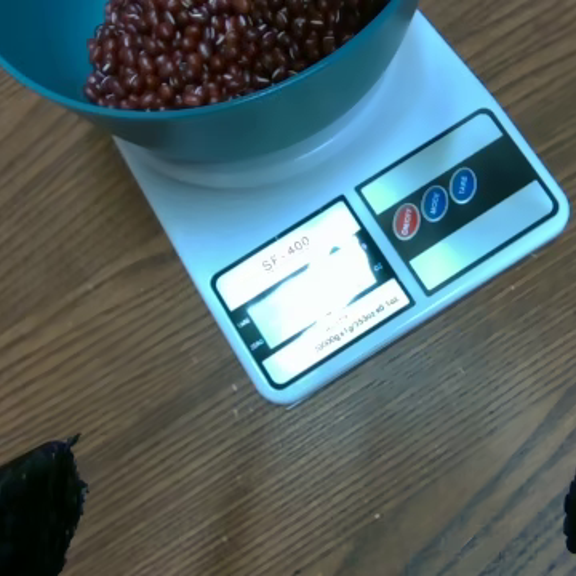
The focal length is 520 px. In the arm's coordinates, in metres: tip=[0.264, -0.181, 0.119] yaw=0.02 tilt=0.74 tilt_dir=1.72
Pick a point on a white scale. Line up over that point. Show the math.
White scale: at (338, 234)
Spot straight below the gripper: (366, 454)
Gap right in the image ~ -0.010 m
Gap up in the image ~ 0.088 m
Image right, in the arm's axes = (cos(yaw), sin(yaw)) = (cos(0.02), sin(0.02)) = (1.000, 0.020)
Image up, in the arm's axes = (-sin(yaw), cos(yaw)) = (-0.020, 1.000)
Move = gap right * image right + gap up * image up = -0.010 * (1.000, 0.020) + 0.088 * (-0.020, 1.000) = (-0.012, 0.088) m
Goal = tip + move = (0.264, -0.181) + (-0.012, 0.088) = (0.252, -0.093) m
Length of the move = sqrt((-0.012)**2 + 0.088**2) = 0.089 m
Already lined up (within 0.02 m)? 0.089 >= 0.02, so no
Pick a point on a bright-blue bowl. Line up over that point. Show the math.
Bright-blue bowl: at (32, 32)
Spot straight below the gripper: (366, 454)
Gap right in the image ~ -0.118 m
Gap up in the image ~ 0.147 m
Image right, in the arm's axes = (cos(yaw), sin(yaw)) = (cos(0.02), sin(0.02)) = (1.000, 0.020)
Image up, in the arm's axes = (-sin(yaw), cos(yaw)) = (-0.020, 1.000)
Move = gap right * image right + gap up * image up = -0.118 * (1.000, 0.020) + 0.147 * (-0.020, 1.000) = (-0.121, 0.145) m
Goal = tip + move = (0.264, -0.181) + (-0.121, 0.145) = (0.143, -0.036) m
Length of the move = sqrt((-0.121)**2 + 0.145**2) = 0.189 m
Already lined up (within 0.02 m)? 0.189 >= 0.02, so no
